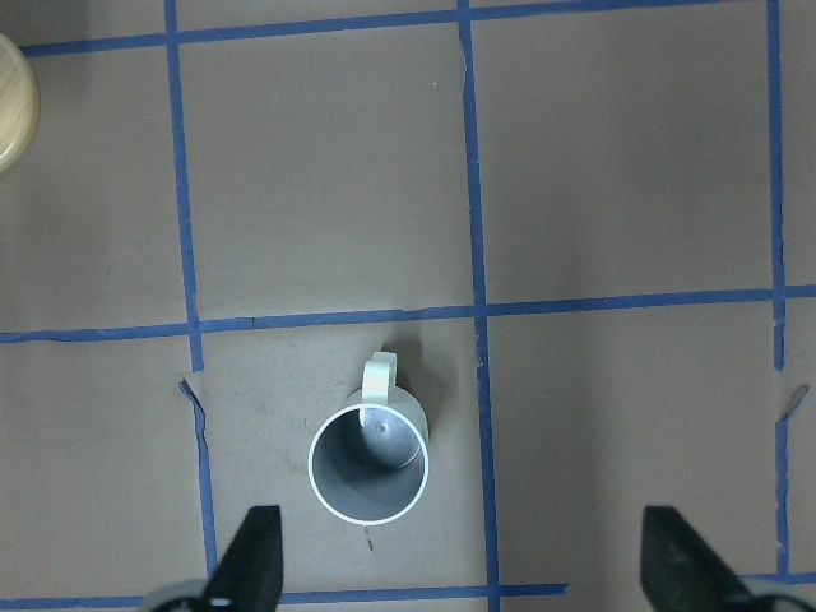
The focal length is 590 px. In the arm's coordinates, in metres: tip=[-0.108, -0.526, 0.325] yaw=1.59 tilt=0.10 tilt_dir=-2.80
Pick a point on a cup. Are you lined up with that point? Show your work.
Cup: at (370, 449)
Spot straight below the gripper: (443, 371)
Error right in the picture ≈ -0.062 m
Error up in the picture ≈ -0.064 m
Picture right, in the arm's axes = (cos(yaw), sin(yaw)) = (cos(1.59), sin(1.59)) = (-0.019, 1.000)
Picture up, in the arm's axes = (-sin(yaw), cos(yaw)) = (-1.000, -0.019)
Move = error right × picture right + error up × picture up = -0.062 × (-0.019, 1.000) + (-0.064) × (-1.000, -0.019) = (0.065, -0.061) m
New position = tip + move = (-0.108, -0.526) + (0.065, -0.061) = (-0.043, -0.587) m
Length of the move = √(0.065² + (-0.061)²) = 0.089 m
Lined up (within 0.02 m)? 0.089 ≥ 0.02, so no
